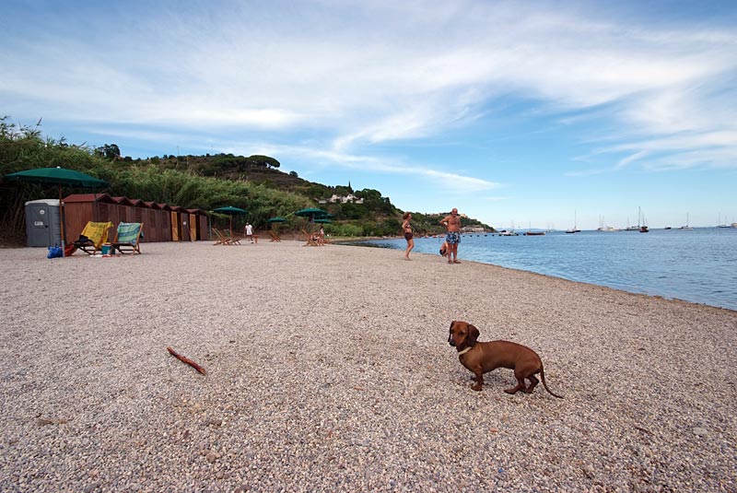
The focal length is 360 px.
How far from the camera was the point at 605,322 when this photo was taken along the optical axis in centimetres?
427

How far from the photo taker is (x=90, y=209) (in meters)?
15.6

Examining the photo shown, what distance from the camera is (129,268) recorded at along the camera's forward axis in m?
7.71

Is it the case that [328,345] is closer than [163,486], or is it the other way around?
[163,486]

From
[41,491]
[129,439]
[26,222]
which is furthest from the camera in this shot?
[26,222]

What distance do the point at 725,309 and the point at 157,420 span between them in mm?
8289

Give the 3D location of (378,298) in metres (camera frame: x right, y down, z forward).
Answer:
(0.14, 0.75, 5.22)

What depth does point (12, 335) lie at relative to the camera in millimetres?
3256

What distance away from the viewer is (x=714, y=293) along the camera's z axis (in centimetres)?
791

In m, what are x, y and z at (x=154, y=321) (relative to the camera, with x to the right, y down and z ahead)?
(-2.24, 0.78, 3.76)

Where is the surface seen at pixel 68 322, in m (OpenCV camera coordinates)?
(-3.08, 0.78, 3.69)

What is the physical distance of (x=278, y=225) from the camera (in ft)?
105

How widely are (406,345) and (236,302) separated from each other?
2525 millimetres

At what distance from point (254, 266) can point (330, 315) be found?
5.08 m

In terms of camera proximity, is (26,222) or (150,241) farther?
(150,241)

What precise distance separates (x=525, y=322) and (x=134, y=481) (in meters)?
3.77

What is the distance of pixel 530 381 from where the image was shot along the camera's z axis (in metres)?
2.32

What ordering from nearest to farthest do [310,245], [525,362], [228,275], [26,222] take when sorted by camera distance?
1. [525,362]
2. [228,275]
3. [26,222]
4. [310,245]

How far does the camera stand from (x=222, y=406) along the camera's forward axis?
207 cm

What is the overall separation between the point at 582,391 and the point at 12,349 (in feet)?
14.2

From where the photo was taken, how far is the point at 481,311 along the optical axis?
177 inches

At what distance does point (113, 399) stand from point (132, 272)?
5.94 m

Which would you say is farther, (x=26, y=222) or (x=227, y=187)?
(x=227, y=187)
